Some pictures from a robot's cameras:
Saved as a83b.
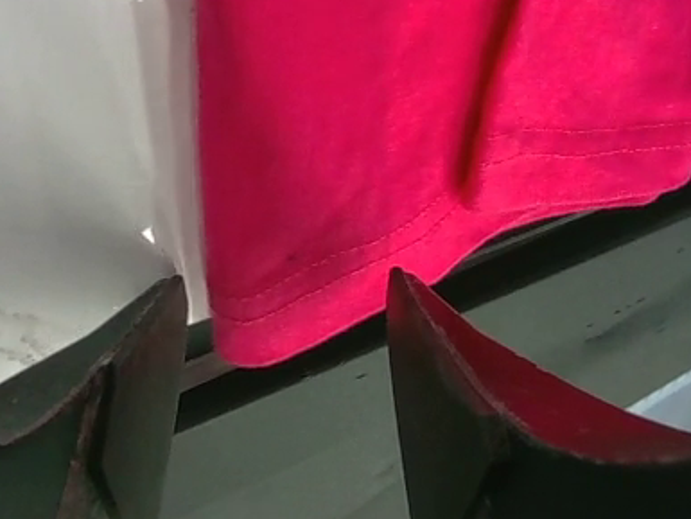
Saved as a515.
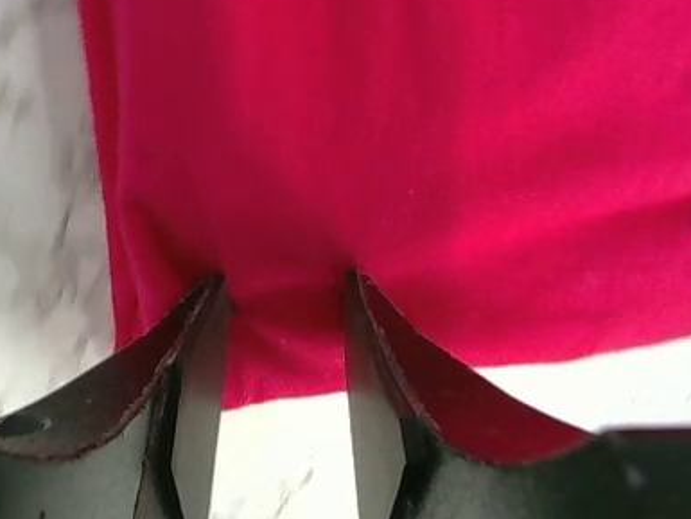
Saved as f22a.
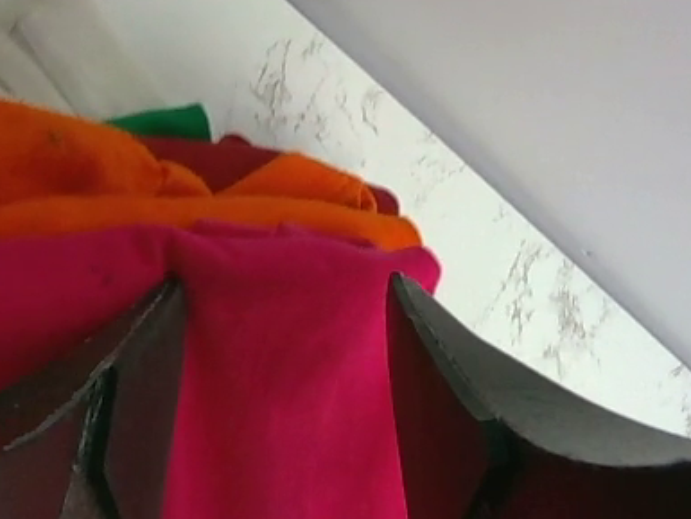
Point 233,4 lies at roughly 11.2in from the camera.
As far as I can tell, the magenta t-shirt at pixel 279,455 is 6.1in from the camera.
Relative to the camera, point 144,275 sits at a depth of 5.4in.
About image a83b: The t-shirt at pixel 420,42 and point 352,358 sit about 3.7in from each other.
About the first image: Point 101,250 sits 5.2in from the camera.
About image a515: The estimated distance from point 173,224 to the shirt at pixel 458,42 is 2.6in.
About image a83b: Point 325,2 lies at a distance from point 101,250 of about 2.5in.
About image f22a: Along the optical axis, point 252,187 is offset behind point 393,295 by 2.3in.
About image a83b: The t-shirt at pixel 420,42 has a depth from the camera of 5.6in.
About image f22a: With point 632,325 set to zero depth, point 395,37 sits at -6.2in.
